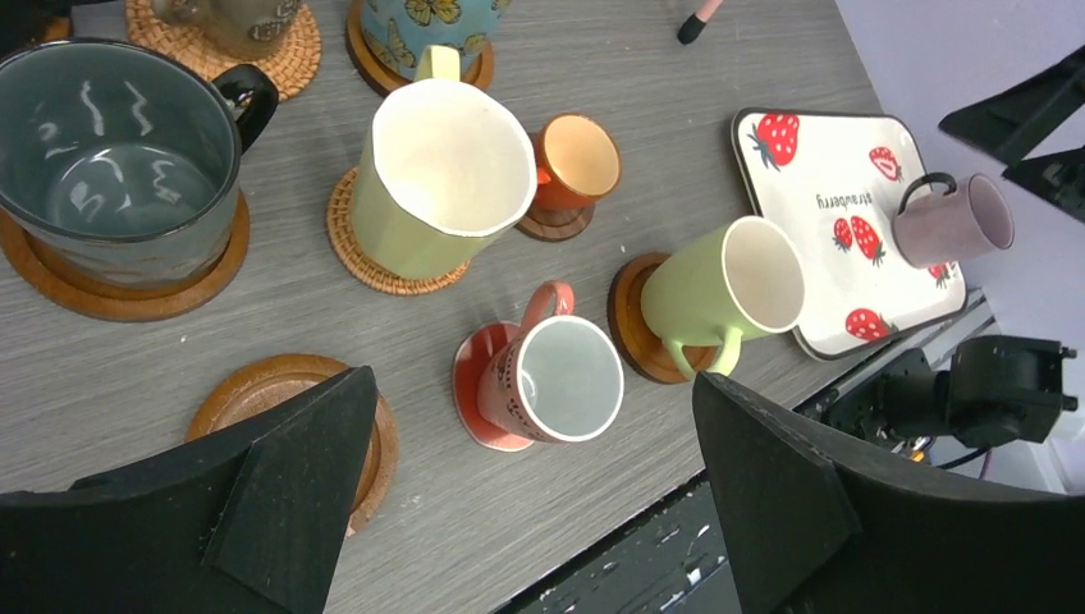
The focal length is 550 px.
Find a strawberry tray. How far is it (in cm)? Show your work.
Pixel: (831, 165)
Endpoints: (814, 113), (889, 336)
Size in pixels = √((889 - 814)² + (336 - 113)²) = 235 px
Physical size ≈ 26.6 cm
Depth = focal length × physical size / size in pixels = 550 × 26.6 / 235 = 62.3 cm
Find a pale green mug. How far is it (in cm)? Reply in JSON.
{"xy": [724, 291], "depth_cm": 35.0}
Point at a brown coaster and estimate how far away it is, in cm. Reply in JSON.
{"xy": [277, 377], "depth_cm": 30.4}
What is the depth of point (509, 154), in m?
0.28
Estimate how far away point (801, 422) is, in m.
0.10
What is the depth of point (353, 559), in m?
0.31
